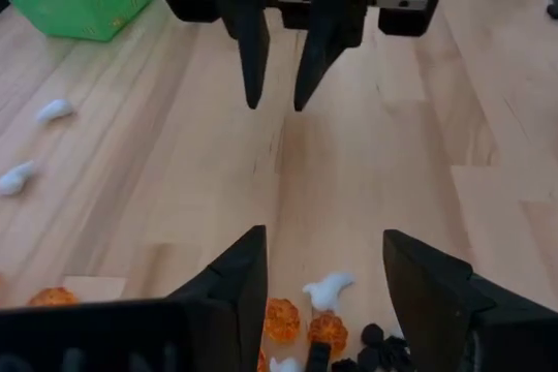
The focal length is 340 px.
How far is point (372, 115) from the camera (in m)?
0.309
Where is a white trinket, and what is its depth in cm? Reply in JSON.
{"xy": [327, 292], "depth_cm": 20.2}
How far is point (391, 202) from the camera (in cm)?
25.3
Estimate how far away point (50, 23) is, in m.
0.372
